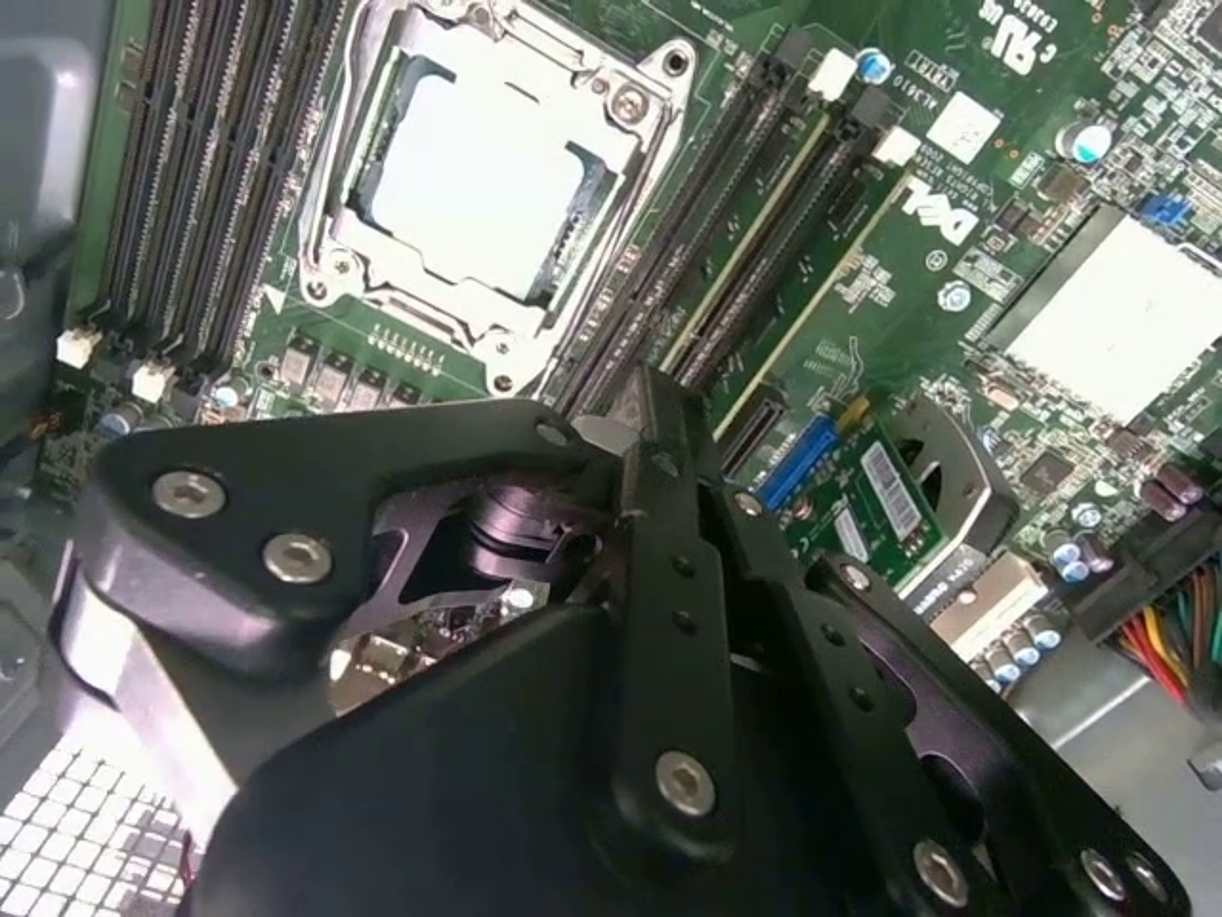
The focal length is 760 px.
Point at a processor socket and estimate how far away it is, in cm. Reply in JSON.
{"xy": [493, 157], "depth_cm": 17.9}
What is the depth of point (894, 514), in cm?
17.0
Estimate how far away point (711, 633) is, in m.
0.085
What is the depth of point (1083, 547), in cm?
23.1
